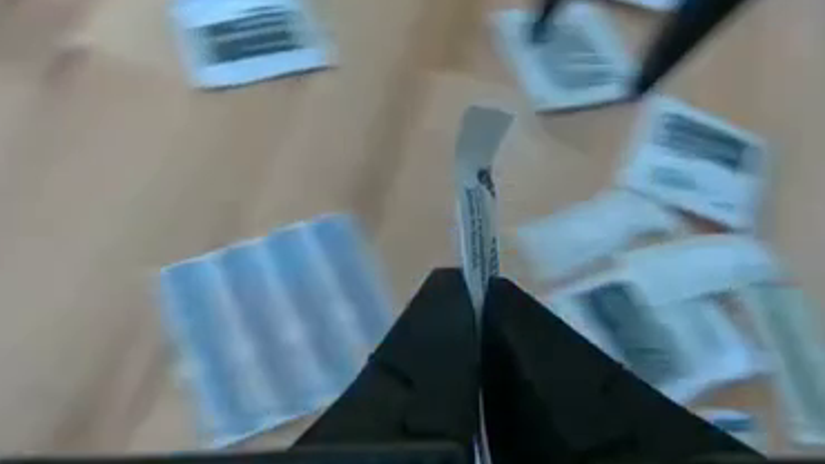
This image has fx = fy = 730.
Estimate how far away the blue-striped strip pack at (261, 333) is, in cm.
21.6
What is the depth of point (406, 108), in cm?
27.6
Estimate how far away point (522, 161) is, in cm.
27.1
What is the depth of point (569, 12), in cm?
32.4
